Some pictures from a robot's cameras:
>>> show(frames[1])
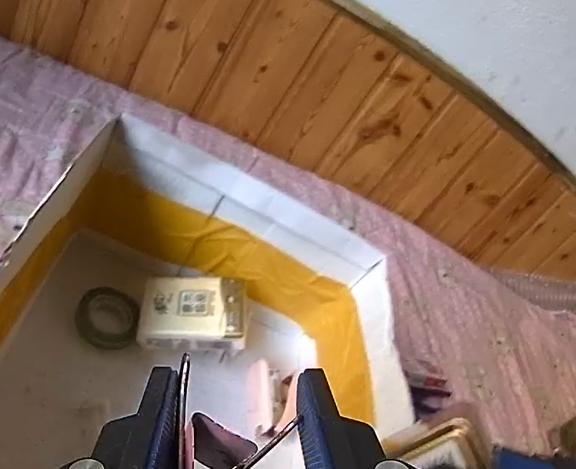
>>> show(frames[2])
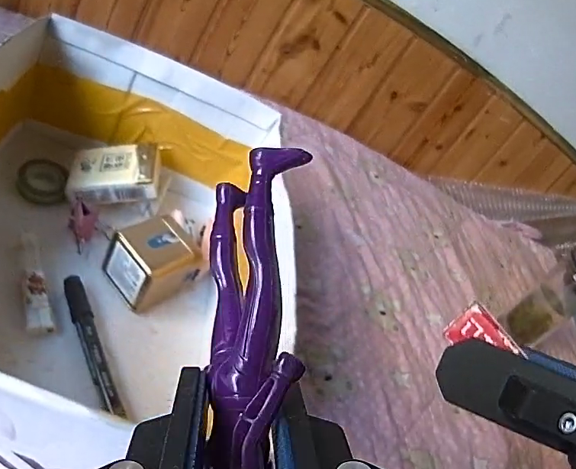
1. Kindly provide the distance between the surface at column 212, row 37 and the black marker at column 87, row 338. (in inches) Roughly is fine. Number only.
19
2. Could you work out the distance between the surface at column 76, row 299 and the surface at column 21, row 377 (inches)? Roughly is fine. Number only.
3
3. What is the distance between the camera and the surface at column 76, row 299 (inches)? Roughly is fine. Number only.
12
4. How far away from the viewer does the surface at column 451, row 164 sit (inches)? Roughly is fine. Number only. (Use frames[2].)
32
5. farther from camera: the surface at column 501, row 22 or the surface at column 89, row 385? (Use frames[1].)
surface at column 501, row 22
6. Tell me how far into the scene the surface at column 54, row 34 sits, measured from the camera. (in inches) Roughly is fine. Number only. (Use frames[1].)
20
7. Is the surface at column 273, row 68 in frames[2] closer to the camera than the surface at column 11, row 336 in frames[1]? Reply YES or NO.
NO
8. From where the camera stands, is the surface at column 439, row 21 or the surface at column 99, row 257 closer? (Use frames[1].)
surface at column 99, row 257
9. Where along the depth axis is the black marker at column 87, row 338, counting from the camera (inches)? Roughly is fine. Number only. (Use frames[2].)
11
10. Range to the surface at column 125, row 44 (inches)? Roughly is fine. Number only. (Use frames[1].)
21
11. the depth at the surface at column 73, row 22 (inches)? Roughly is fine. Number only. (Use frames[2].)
13
